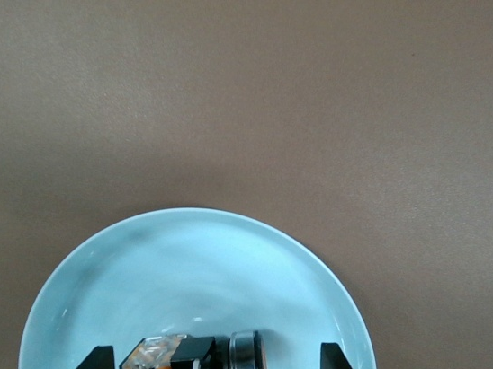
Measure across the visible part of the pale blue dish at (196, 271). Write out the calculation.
Physical span: about 17.0 cm
Opposite edges: (28, 319), (362, 319)
Apparent span = 362 - 28 = 334 px
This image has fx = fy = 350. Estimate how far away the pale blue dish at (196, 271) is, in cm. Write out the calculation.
Depth = focal length * physical span / apparent span = 350 * 17.0 / 334 = 17.8 cm
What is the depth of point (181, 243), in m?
0.187
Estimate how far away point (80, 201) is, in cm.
19.2
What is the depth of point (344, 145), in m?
0.179
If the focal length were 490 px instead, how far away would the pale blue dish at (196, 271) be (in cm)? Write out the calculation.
Depth = focal length * physical span / apparent span = 490 * 17.0 / 334 = 24.9 cm
